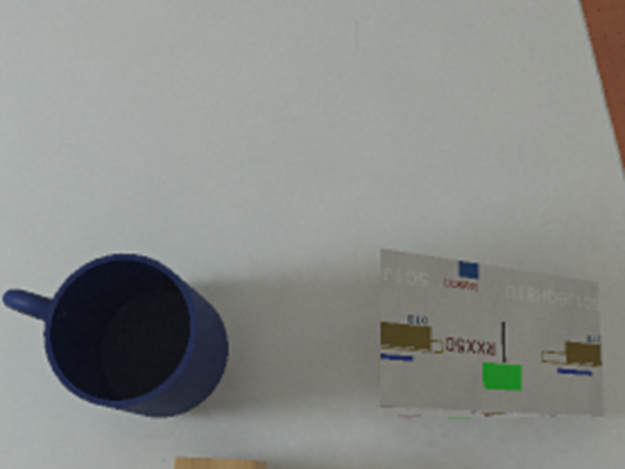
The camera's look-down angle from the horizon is 79°.
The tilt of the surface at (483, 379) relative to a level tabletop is 44°.
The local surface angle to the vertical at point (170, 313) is 90°.
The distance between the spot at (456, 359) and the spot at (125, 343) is 19.6 cm.
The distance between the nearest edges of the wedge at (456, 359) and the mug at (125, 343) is 8.7 cm.
